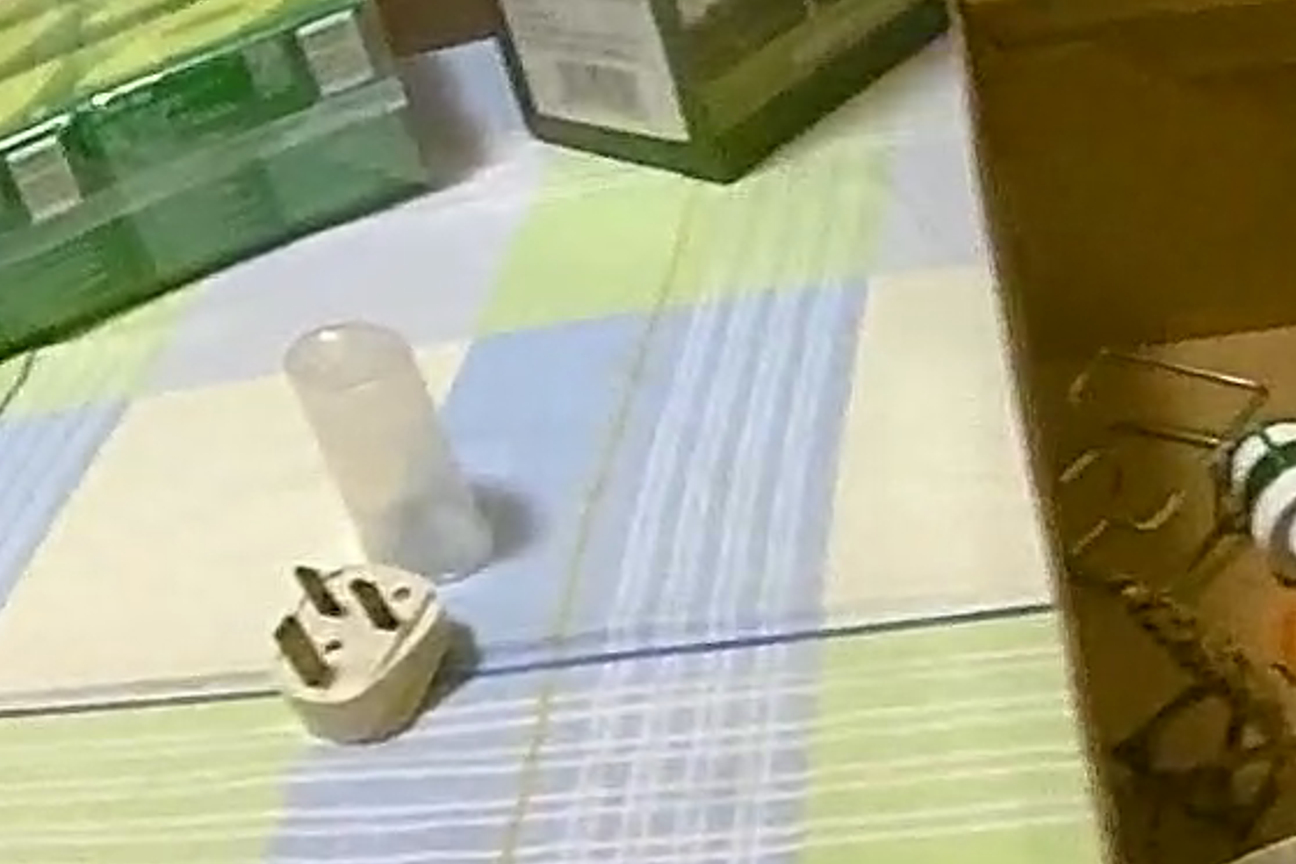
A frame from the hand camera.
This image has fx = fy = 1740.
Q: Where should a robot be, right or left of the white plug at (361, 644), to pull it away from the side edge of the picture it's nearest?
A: right
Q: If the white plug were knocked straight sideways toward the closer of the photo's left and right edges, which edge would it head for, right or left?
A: left
